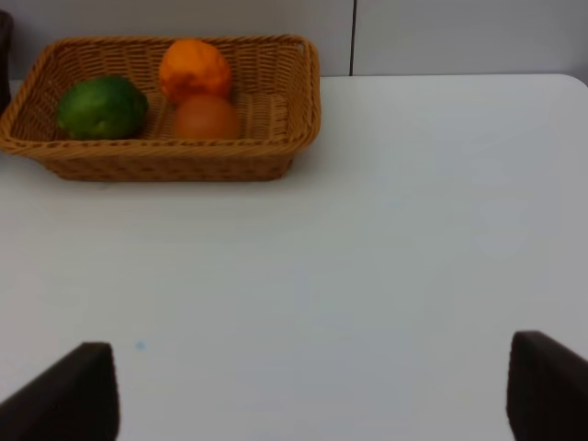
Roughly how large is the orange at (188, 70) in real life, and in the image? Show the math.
True span ≈ 7.3 cm
Endpoints: (159, 73), (229, 66)
Apparent span = sqrt((229 - 159)^2 + (73 - 66)^2) = 70 px
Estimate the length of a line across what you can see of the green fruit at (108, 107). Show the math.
True span ≈ 8.6 cm
Endpoints: (57, 107), (147, 107)
Apparent span = 147 - 57 = 90 px
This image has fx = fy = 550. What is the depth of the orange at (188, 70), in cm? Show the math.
Depth = focal length * true span / apparent span = 550 * 7.3 / 70 = 57.4 cm
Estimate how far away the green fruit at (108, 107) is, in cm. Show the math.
Depth = focal length * true span / apparent span = 550 * 8.6 / 90 = 52.6 cm
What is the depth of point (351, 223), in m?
0.512
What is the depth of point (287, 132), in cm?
58.9
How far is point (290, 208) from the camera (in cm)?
52.8
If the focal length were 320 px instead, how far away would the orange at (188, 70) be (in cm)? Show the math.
Depth = focal length * true span / apparent span = 320 * 7.3 / 70 = 33.4 cm
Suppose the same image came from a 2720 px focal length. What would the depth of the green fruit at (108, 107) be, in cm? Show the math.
Depth = focal length * true span / apparent span = 2720 * 8.6 / 90 = 259.9 cm
